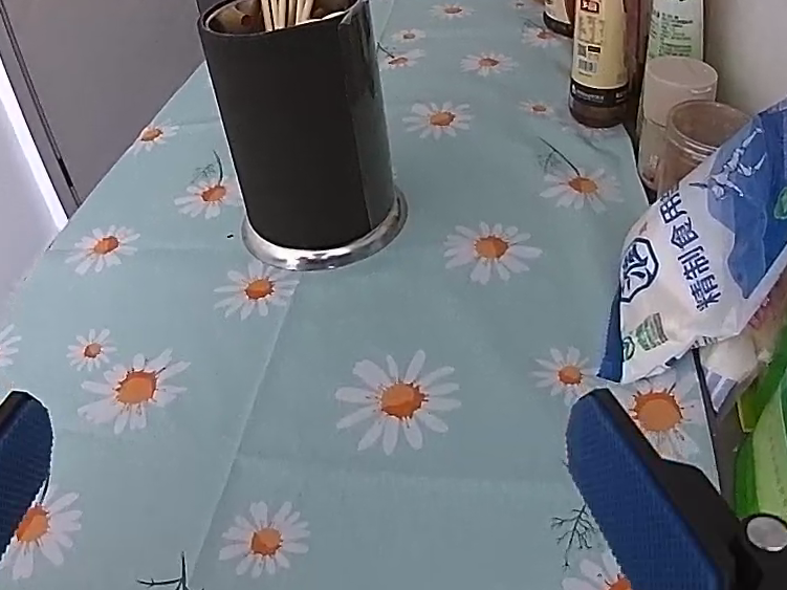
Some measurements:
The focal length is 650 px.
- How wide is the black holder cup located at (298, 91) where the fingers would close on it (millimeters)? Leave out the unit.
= 98
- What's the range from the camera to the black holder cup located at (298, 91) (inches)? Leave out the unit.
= 14.1
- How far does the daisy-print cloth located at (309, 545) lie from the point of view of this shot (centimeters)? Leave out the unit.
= 26.6
